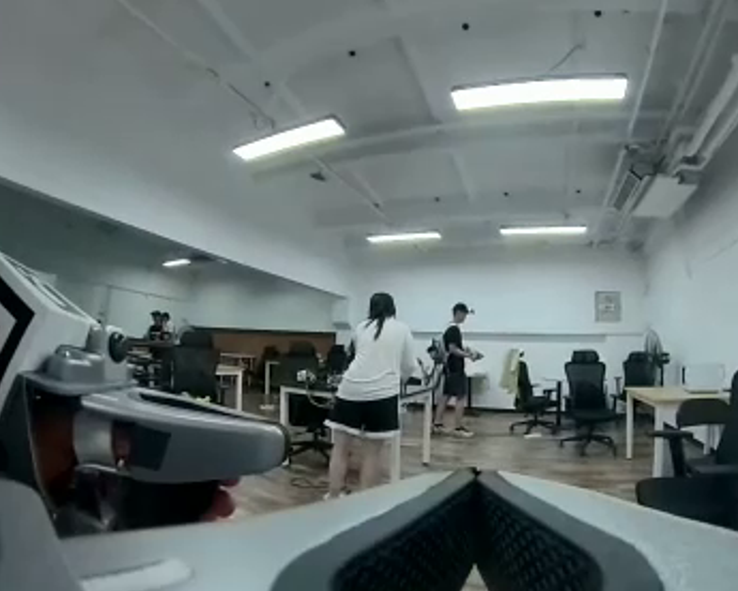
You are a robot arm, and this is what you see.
[request] How far away from the viewer does point column 311, row 228 sit?
[reply] about 581 cm
[request] I'd like to know the distance between point column 606, row 405 and point column 311, row 228.
[reply] about 529 cm
[request] Which of point column 606, row 405 and point column 537, row 195 is at the front, depth-wise?
[reply] point column 606, row 405
[request] I'd like to know the distance between point column 383, row 281 and point column 732, row 433.
[reply] about 589 cm
[request] What depth does the camera see point column 632, row 296 at?
[reply] about 413 cm
